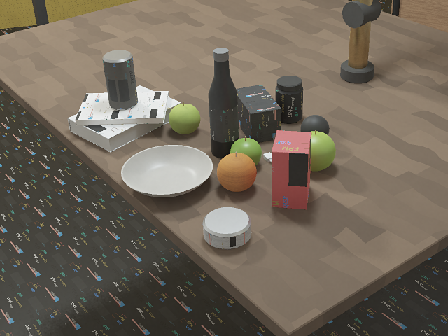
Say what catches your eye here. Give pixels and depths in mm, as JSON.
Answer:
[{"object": "bowl", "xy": [166, 170], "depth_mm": 1350}, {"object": "box", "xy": [290, 169], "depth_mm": 1182}]

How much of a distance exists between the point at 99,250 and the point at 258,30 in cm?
108.3

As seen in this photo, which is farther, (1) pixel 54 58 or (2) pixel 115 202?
(2) pixel 115 202

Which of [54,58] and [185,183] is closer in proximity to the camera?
[185,183]

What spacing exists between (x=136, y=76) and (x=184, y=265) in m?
0.920

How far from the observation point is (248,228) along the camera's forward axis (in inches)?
44.59

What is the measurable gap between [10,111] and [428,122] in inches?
104.14

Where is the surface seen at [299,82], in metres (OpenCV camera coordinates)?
(0.168, -0.191, 1.463)

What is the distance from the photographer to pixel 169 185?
1.302 metres

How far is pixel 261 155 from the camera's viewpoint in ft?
4.390

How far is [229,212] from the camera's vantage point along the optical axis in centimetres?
116.8

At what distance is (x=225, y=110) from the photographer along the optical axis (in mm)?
1326

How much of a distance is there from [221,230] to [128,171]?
285 millimetres

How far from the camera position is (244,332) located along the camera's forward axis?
2150mm

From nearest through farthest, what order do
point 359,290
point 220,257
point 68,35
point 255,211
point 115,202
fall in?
point 359,290, point 220,257, point 255,211, point 68,35, point 115,202

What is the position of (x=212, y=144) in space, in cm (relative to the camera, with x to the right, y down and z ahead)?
(-2.4, -5.0, 138.8)

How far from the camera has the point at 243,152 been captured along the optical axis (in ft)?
4.312

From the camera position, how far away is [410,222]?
118.0 centimetres
